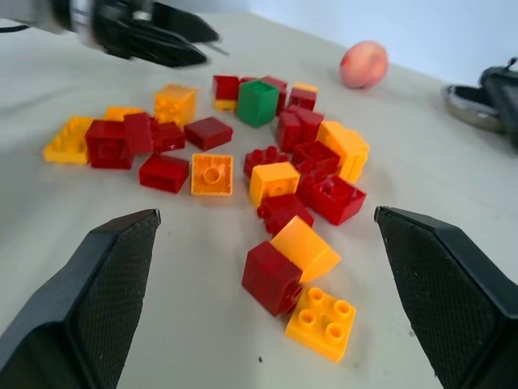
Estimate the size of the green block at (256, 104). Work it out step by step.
Physical span ≈ 5.4 cm
Edges: (253, 125), (261, 80)
Span in pixels = √((261 - 253)² + (125 - 80)²) = 46 px
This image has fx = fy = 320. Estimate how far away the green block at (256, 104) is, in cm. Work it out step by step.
Distance from the camera = focal length · physical span / span in pixels = 320 · 5.4 / 46 = 37.6 cm
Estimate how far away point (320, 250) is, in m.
0.20
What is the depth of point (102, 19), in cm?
26.5
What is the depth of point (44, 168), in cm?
26.5
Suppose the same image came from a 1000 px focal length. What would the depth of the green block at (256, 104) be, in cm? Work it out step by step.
Distance from the camera = focal length · physical span / span in pixels = 1000 · 5.4 / 46 = 117.4 cm
